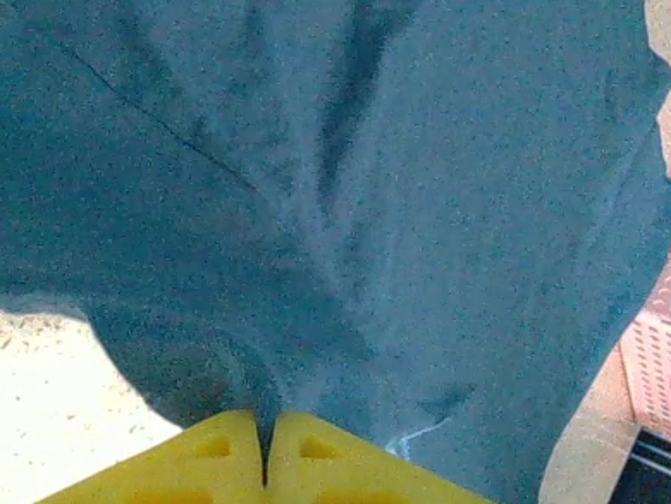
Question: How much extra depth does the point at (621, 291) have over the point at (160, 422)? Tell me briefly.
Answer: The difference in camera distance, the point at (621, 291) minus the point at (160, 422), is 32.5 cm.

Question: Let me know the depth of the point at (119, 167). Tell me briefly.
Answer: From where the picture was taken, the point at (119, 167) is about 22.7 cm away.

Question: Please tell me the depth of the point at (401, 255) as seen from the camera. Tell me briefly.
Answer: From where the picture was taken, the point at (401, 255) is about 36.5 cm away.

